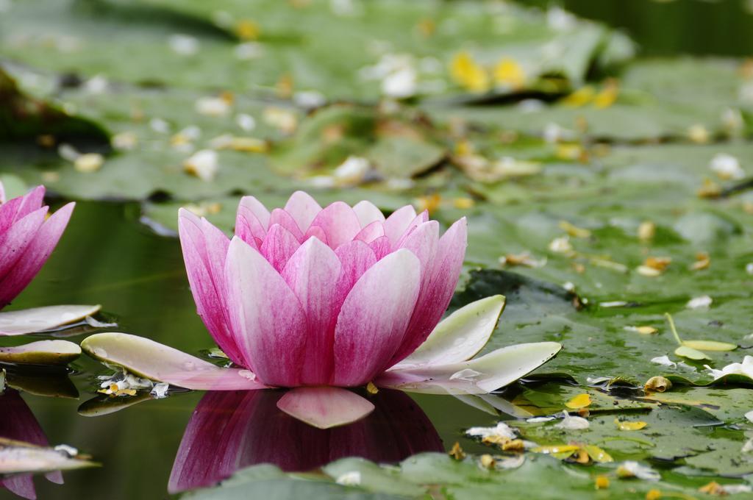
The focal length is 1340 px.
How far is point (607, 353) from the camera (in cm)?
38.6
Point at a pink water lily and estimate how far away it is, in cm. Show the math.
Position in the image: (330, 312)
Edges: (89, 338), (559, 345)
Apparent span = sqrt((559 - 89)^2 + (345 - 338)^2) = 470 px
Actual span ≈ 12.3 cm
Depth = focal length * actual span / apparent span = 1340 * 12.3 / 470 = 35.1 cm
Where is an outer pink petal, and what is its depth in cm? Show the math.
Position in the image: (208, 278)
Edges: (190, 212), (235, 362)
Apparent span = sqrt((235 - 190)^2 + (362 - 212)^2) = 157 px
Actual span ≈ 4.1 cm
Depth = focal length * actual span / apparent span = 1340 * 4.1 / 157 = 35.0 cm
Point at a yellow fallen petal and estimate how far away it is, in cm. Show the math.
Position in the image: (709, 345)
Edges: (682, 343), (736, 347)
Apparent span = sqrt((736 - 682)^2 + (347 - 343)^2) = 54 px
Actual span ≈ 1.6 cm
Depth = focal length * actual span / apparent span = 1340 * 1.6 / 54 = 39.7 cm
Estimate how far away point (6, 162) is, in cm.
58.4
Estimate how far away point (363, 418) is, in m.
0.340
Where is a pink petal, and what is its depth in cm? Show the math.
Position in the image: (165, 364)
Edges: (81, 343), (263, 387)
Apparent span = sqrt((263 - 81)^2 + (387 - 343)^2) = 187 px
Actual span ≈ 5.0 cm
Depth = focal length * actual span / apparent span = 1340 * 5.0 / 187 = 35.8 cm
